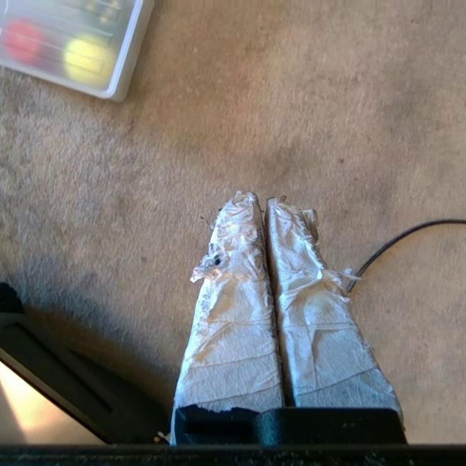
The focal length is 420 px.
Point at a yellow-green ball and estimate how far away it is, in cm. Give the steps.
Location: (87, 57)
Opposite edges: (63, 52), (112, 68)
Size in the image = √((112 - 63)² + (68 - 52)²) = 52 px
Physical size ≈ 6.3 cm
Distance = focal length × physical size / size in the image = 420 × 6.3 / 52 = 50.9 cm
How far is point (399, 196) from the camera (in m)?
0.555
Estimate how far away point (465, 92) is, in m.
0.545
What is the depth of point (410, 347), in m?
0.575
